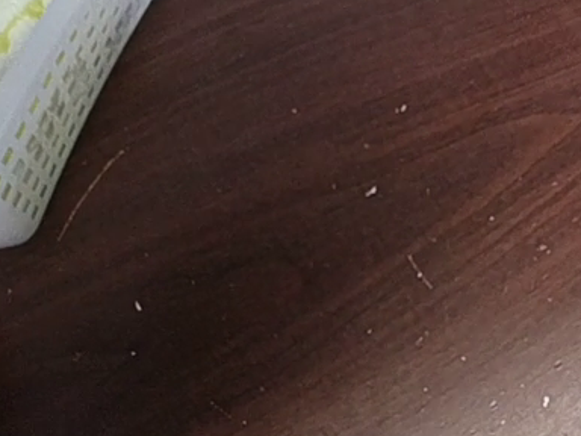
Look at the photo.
Question: Quick sanity check: the spot at column 262, row 21 more than 50 cm out from the camera?
Answer: no

Question: Given 16 cm, is the spot at column 121, row 267 nearer the camera than that?
Answer: no

Question: Please give distance of the spot at column 121, row 267 from the spot at column 447, row 143. A rough figure will do.
Answer: Around 17 cm.

